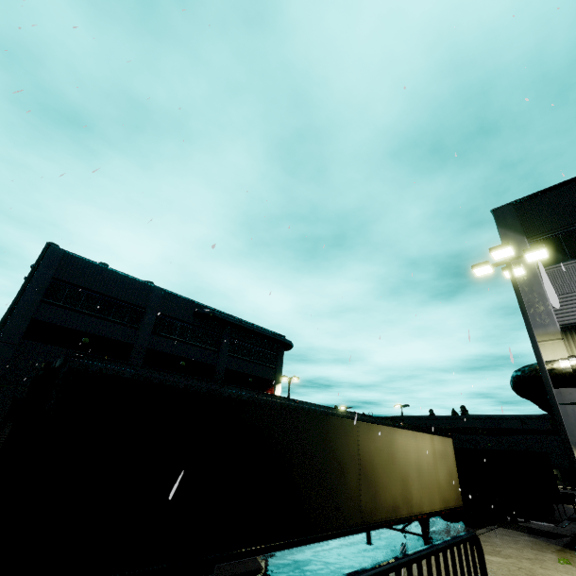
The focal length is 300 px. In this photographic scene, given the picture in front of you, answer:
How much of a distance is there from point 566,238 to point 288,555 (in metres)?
17.3

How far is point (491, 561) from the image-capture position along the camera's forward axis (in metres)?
9.62

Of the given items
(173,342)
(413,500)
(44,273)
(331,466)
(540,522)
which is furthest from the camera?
(173,342)

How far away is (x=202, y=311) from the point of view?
29.6m

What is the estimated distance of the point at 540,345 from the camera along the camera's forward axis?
12890mm

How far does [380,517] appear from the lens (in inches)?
336

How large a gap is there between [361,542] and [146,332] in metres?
21.5

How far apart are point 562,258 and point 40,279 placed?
31.3 metres

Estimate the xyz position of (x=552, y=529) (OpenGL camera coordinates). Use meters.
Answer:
(13.29, -12.13, -15.24)

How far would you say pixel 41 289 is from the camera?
21.6m

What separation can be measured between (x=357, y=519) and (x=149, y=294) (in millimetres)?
24741

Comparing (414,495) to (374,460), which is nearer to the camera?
(374,460)

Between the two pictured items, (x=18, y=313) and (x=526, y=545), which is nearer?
(x=526, y=545)

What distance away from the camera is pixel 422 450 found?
11.4m

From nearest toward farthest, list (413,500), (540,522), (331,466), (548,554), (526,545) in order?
1. (331,466)
2. (413,500)
3. (548,554)
4. (526,545)
5. (540,522)

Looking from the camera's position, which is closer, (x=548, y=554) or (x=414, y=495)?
(x=414, y=495)

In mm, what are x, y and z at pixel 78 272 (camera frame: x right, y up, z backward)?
(-16420, 1200, -23785)

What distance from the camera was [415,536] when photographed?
13.0 m

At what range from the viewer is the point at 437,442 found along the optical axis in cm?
1253

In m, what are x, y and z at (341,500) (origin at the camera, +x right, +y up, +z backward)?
(1.34, -5.36, -7.64)

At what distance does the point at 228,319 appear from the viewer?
102ft

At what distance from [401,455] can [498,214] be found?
44.4ft

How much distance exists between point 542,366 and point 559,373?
212cm
